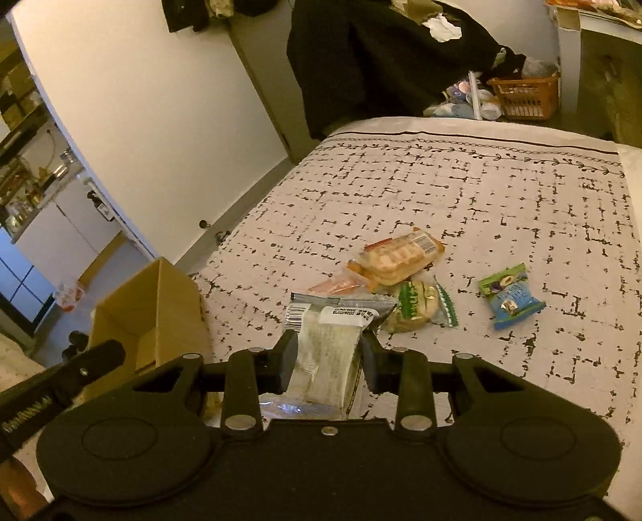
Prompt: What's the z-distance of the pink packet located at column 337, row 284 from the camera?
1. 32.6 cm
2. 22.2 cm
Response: 1. 32.6 cm

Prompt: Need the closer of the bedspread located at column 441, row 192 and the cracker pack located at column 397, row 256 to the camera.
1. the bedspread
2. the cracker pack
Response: 2. the cracker pack

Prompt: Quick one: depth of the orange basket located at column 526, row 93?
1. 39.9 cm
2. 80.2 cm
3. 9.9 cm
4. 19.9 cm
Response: 1. 39.9 cm

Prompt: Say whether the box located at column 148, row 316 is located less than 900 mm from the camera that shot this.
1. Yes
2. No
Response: 1. Yes

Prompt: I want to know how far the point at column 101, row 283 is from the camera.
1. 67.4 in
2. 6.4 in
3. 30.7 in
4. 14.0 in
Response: 1. 67.4 in

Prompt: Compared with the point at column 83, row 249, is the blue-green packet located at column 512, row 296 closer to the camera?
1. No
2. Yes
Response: 2. Yes

